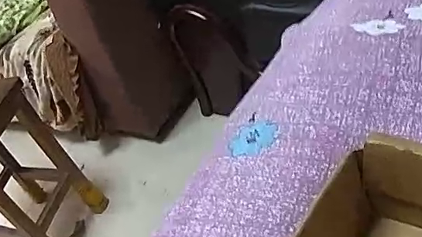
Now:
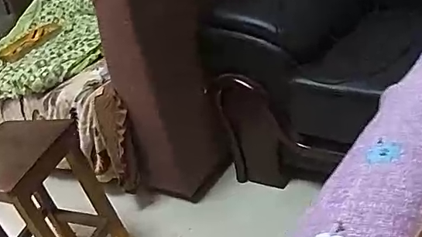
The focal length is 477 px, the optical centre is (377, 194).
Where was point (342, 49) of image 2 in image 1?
out of view
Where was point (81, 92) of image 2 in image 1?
[33, 43]
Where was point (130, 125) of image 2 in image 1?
[83, 70]
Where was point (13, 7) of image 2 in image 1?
out of view
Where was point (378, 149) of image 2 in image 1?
[247, 133]
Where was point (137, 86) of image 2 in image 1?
[84, 31]
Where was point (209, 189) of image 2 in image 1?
[173, 126]
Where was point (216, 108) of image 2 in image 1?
[172, 42]
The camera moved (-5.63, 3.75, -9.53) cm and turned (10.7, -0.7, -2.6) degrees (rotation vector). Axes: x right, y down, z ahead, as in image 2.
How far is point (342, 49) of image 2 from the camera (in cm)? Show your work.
Same point in image 1: out of view, so can't triangulate
Depth ≈ 120.8 cm
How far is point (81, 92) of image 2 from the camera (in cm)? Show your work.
Same point in image 1: (33, 43)
Lens distortion: too large to triangulate
Depth ≈ 122.3 cm
